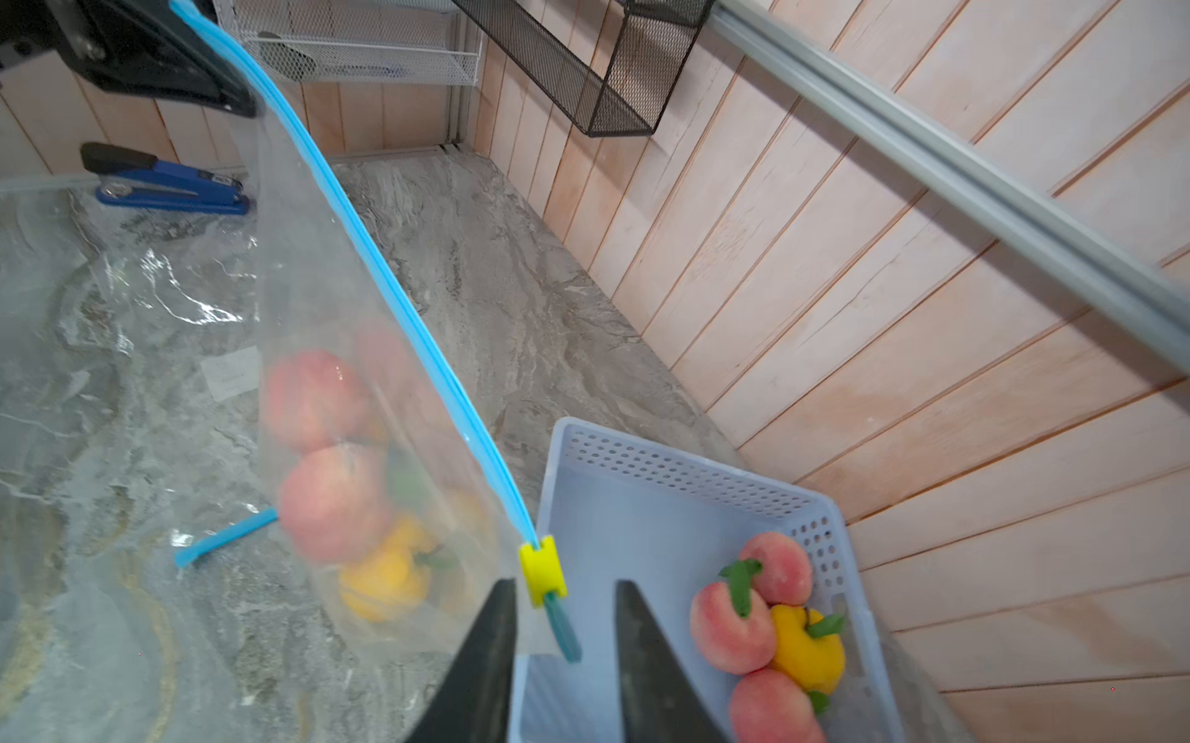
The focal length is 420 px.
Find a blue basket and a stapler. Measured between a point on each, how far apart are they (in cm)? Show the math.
Blue basket: at (677, 463), depth ≈ 45.5 cm
Stapler: at (167, 182), depth ≈ 51.4 cm
Gap across the image ≈ 69.0 cm
Depth gap = 51.4 - 45.5 = 5.9 cm
Straight-line distance = √(gap across the image² + depth gap²) = √(69.0² + 5.9²) = 69.3 cm
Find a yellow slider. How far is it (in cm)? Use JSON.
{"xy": [542, 573], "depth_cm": 10.3}
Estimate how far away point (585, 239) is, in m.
0.701
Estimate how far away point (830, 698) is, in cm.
38.2
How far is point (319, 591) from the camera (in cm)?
35.1
